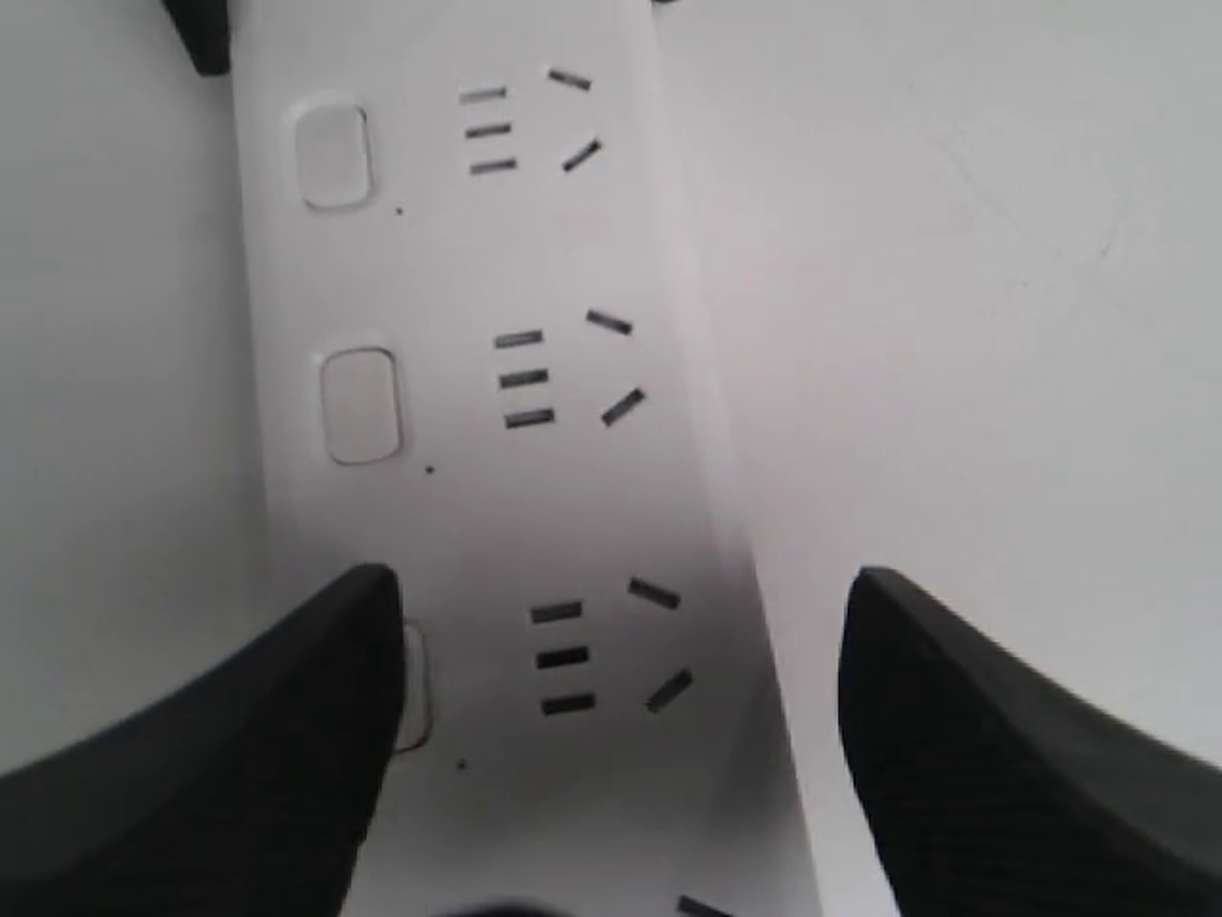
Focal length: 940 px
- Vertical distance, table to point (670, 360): 2.6 centimetres
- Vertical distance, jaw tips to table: 4.1 centimetres
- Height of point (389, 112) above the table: 2.7 centimetres
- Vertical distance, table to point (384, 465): 2.6 centimetres
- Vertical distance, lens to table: 16.6 centimetres
